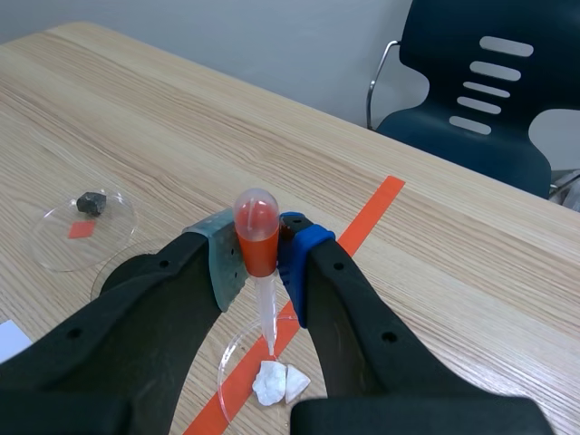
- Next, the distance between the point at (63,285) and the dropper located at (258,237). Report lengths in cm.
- 26.4 centimeters.
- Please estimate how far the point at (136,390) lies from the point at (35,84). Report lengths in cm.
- 58.5 centimeters.
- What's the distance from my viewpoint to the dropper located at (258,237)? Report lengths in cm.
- 10.2 centimeters.
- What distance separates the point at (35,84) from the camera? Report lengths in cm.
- 49.4 centimeters.
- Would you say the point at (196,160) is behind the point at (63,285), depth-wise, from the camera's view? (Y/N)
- Y.
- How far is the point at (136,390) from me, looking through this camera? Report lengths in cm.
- 6.8 centimeters.
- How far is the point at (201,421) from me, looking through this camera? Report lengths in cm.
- 22.7 centimeters.
